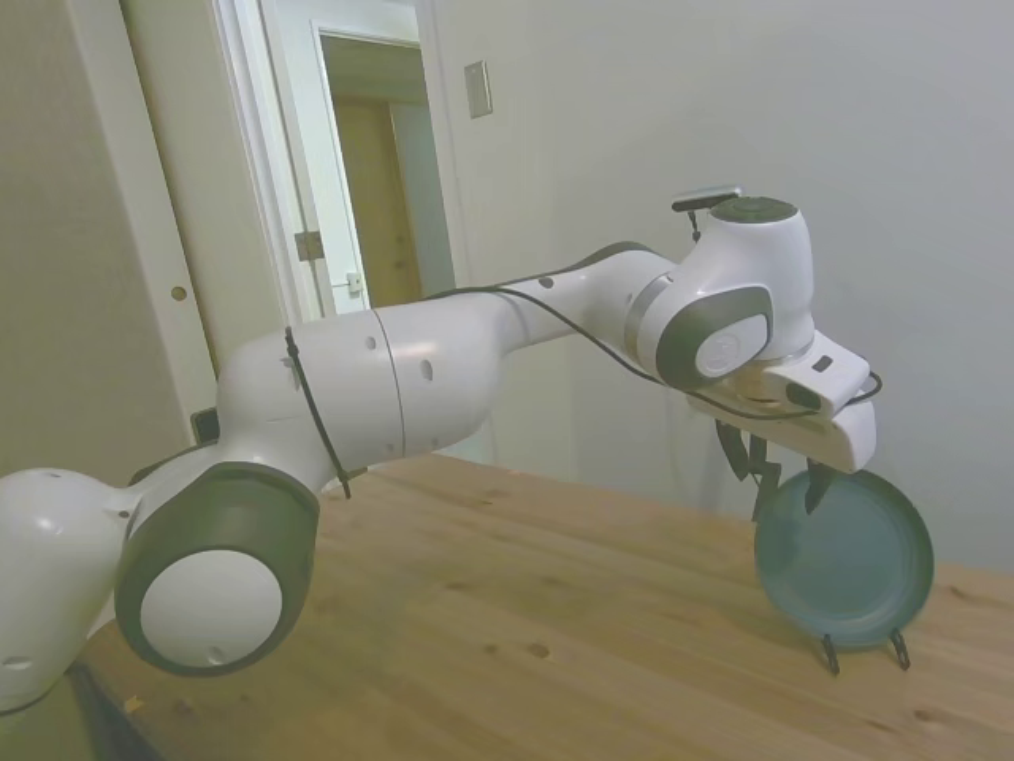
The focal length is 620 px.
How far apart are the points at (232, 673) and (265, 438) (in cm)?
13.3
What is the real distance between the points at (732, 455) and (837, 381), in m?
0.20
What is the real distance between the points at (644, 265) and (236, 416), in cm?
35.3
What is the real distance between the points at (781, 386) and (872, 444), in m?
0.10
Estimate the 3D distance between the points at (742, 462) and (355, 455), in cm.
48.3
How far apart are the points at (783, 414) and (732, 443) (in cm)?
10.3
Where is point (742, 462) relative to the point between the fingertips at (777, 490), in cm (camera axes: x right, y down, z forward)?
-3.4, -3.0, 1.4
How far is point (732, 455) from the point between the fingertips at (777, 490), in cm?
6.1
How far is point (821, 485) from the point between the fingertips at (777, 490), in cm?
7.4
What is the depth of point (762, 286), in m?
0.50
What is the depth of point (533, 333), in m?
0.56
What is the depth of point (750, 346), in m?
0.50
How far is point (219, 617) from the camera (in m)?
0.33
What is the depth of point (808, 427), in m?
0.58
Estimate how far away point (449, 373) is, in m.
0.41
